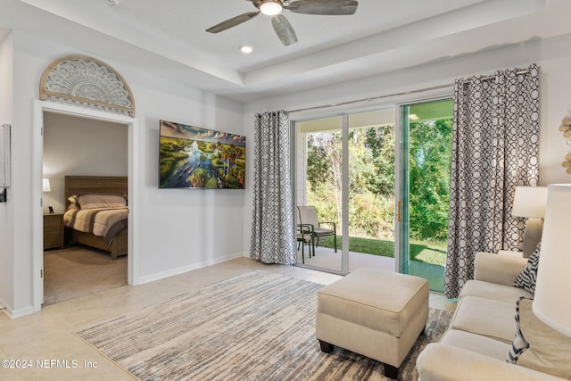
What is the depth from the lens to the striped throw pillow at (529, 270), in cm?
224.8
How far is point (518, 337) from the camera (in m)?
1.174
